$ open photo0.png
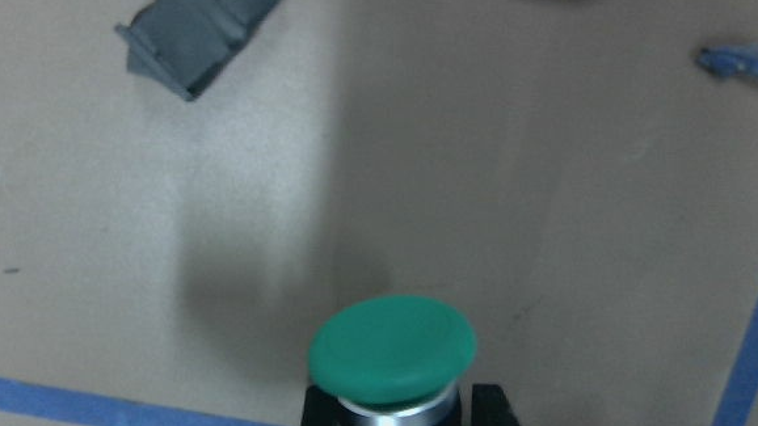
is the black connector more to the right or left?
Left.
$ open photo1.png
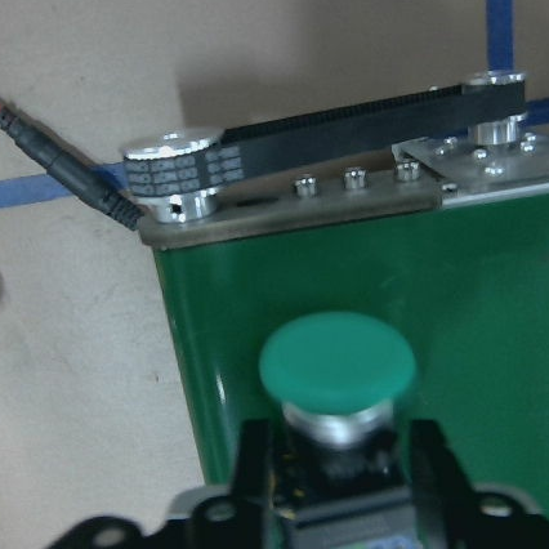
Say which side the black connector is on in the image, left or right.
Left.
